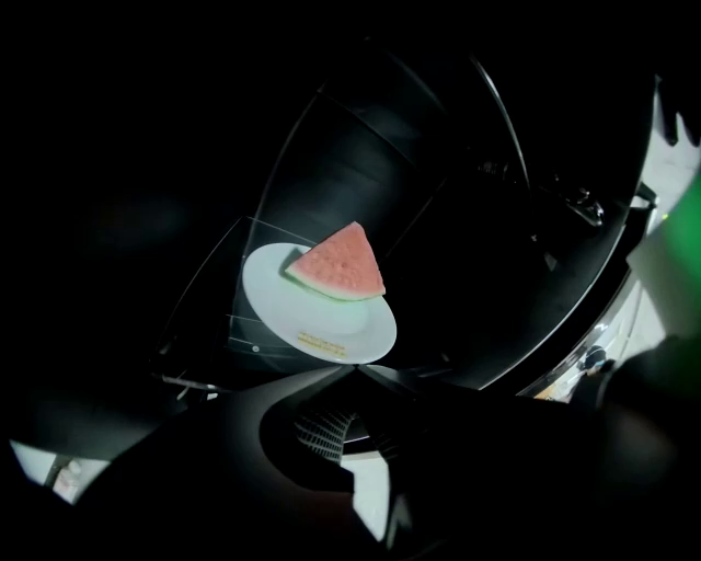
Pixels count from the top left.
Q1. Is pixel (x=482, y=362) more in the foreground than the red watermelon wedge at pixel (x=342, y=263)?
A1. No

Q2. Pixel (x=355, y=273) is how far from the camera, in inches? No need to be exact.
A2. 6 in

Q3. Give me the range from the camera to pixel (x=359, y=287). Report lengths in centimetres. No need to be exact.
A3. 15 cm

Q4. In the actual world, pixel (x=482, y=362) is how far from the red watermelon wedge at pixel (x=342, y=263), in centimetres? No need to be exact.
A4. 24 cm

